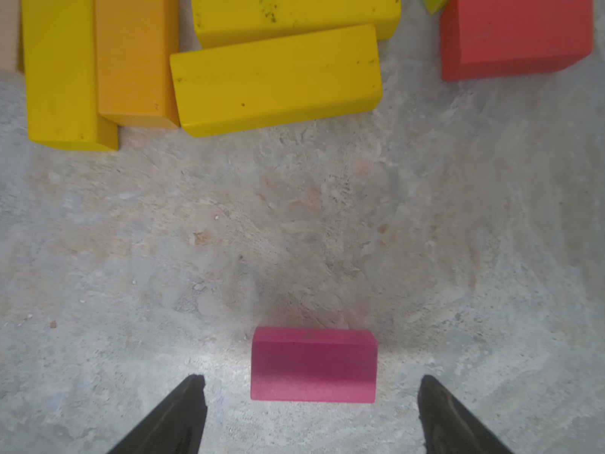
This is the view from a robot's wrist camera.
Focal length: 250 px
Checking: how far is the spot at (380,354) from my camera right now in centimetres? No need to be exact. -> Its depth is about 13 cm.
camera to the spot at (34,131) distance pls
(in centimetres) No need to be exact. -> The camera is 11 cm from the spot at (34,131).
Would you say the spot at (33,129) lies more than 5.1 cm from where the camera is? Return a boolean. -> true
